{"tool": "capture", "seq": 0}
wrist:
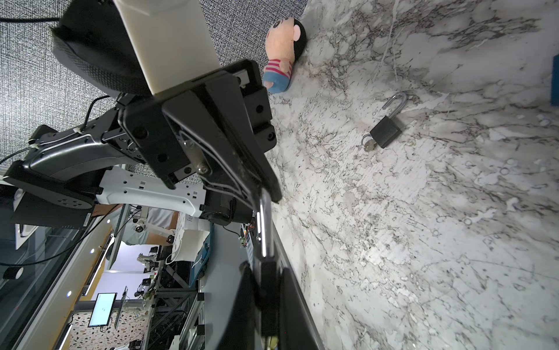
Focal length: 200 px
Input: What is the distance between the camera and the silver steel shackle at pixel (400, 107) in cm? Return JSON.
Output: {"result_cm": 24.6}
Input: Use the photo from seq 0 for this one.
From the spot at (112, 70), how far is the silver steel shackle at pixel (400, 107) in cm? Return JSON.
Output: {"result_cm": 30.3}
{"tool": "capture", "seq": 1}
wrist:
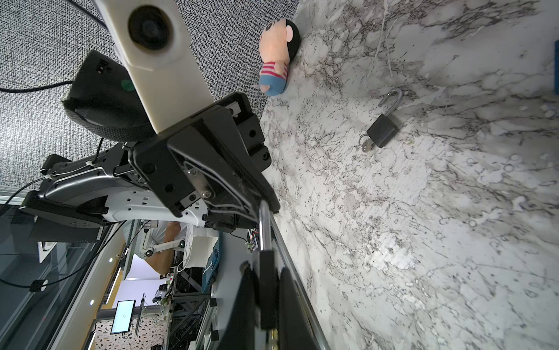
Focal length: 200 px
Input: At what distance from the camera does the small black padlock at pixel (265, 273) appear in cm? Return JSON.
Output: {"result_cm": 8.2}
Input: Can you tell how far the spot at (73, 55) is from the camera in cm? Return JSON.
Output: {"result_cm": 53.2}
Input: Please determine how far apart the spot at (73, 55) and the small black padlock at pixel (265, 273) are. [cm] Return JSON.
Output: {"result_cm": 77.5}
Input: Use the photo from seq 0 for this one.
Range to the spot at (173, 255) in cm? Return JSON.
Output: {"result_cm": 88.7}
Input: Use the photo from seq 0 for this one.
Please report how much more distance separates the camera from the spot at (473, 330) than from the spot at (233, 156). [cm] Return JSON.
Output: {"result_cm": 5.7}
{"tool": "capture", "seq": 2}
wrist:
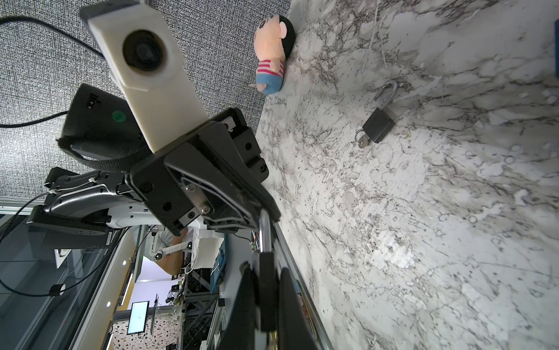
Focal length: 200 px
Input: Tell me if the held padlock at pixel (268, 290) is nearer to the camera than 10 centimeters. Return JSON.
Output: {"result": true}
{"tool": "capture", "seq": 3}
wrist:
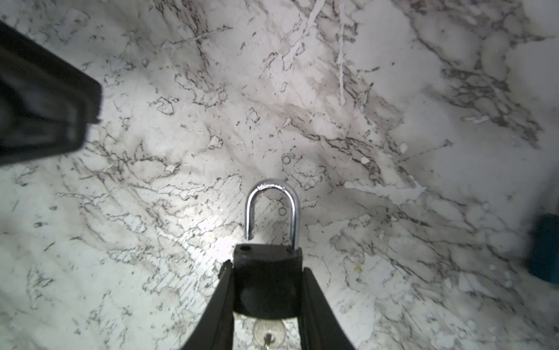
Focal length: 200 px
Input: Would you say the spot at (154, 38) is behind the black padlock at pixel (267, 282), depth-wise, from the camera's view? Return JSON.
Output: {"result": true}
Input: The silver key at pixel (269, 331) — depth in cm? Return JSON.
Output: {"result_cm": 8.7}
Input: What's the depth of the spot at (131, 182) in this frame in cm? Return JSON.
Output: {"result_cm": 12.8}
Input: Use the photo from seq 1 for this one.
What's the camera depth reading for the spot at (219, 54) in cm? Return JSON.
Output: {"result_cm": 63.5}
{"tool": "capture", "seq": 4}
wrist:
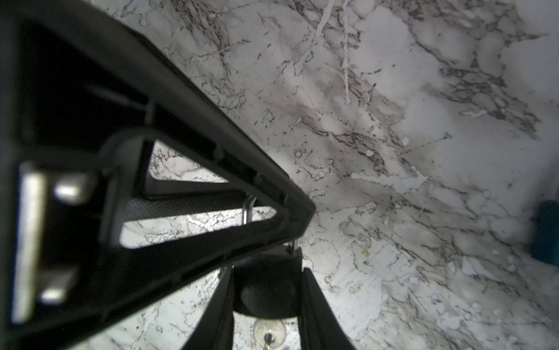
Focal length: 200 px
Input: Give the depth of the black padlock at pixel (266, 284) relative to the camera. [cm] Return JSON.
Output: {"result_cm": 8.5}
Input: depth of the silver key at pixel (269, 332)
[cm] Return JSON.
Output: {"result_cm": 8.8}
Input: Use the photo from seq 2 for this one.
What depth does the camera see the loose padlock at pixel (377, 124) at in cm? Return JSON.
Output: {"result_cm": 23.1}
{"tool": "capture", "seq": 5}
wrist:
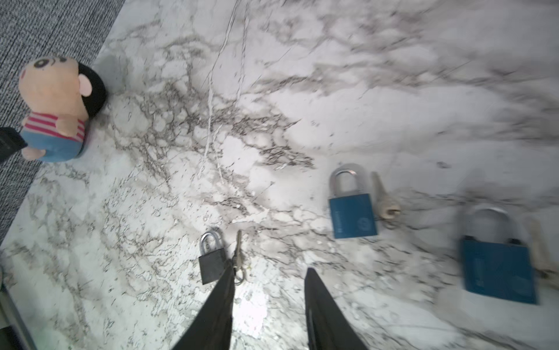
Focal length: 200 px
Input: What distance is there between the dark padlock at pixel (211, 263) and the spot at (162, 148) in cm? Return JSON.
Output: {"result_cm": 18.3}
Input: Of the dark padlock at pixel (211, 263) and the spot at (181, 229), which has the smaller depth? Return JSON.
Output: {"result": "dark padlock at pixel (211, 263)"}
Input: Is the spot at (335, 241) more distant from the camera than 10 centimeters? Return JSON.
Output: {"result": true}
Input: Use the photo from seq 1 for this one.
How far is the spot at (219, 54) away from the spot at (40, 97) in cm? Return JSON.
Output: {"result_cm": 51.7}
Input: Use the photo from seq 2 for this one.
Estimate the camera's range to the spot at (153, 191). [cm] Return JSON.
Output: {"result_cm": 13.9}
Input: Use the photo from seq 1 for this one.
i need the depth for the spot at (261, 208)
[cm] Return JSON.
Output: {"result_cm": 9.8}
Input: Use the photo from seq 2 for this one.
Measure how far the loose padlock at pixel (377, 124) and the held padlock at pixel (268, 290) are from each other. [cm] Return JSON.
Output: {"result_cm": 22.0}
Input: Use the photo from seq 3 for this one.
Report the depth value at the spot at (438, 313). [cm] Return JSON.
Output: {"result_cm": 12.2}
